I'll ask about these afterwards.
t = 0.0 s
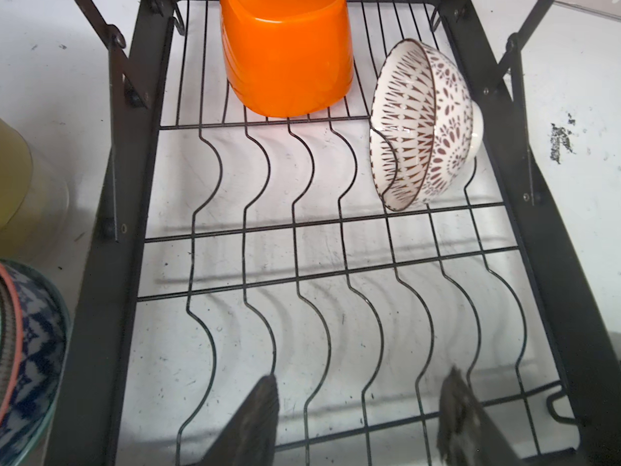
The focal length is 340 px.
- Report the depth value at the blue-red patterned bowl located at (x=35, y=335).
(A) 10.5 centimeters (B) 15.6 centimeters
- B
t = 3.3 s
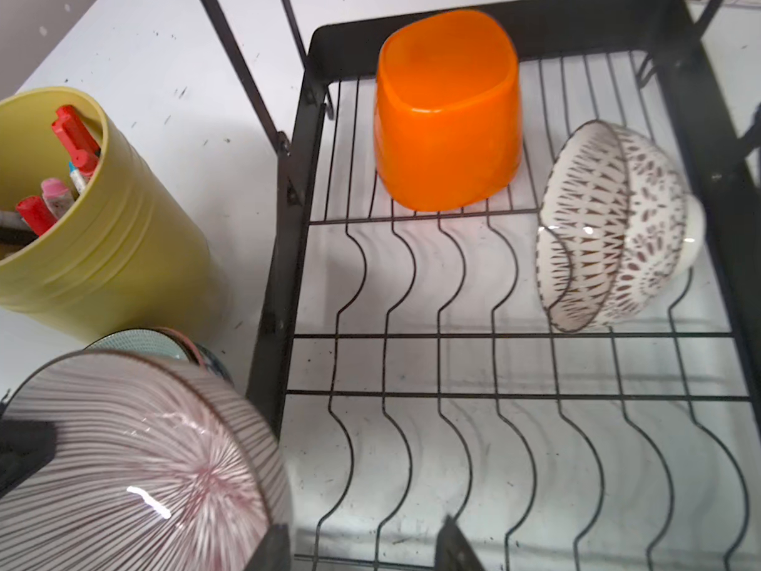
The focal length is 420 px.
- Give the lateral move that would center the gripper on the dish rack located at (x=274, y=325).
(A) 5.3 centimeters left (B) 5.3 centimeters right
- A
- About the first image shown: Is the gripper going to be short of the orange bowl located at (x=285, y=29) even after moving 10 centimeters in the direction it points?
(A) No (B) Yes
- B
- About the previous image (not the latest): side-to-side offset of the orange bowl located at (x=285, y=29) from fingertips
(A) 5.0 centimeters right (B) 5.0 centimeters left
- B
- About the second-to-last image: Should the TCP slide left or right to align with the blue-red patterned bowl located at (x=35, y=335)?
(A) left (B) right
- A
